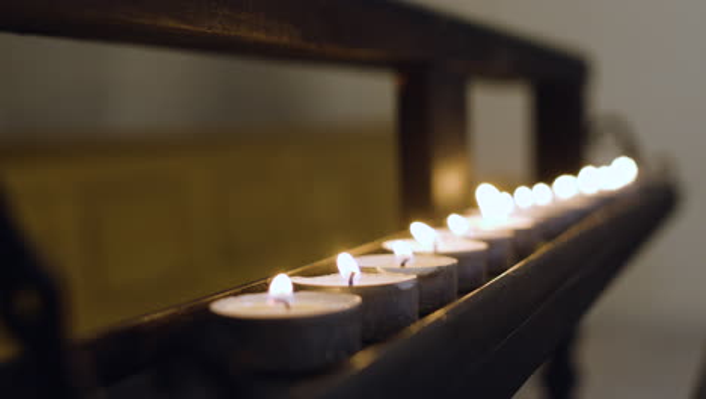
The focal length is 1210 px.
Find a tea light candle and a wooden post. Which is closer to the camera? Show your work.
Tea light candle: at (287, 328), depth ≈ 29.5 cm
Wooden post: at (432, 142), depth ≈ 56.8 cm
Comparison: 29.5 < 56.8
Closer: tea light candle
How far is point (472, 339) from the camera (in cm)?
34.3
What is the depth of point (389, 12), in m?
0.50
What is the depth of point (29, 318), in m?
0.23
